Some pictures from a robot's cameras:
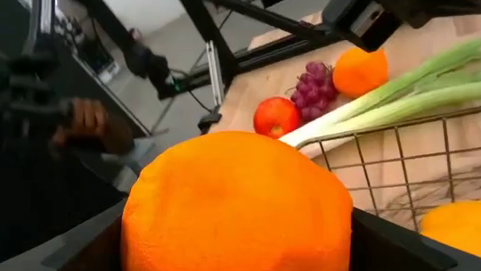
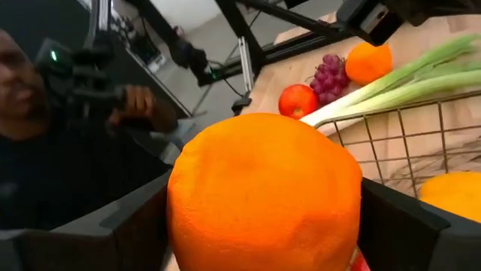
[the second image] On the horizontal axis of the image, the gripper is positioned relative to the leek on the left.
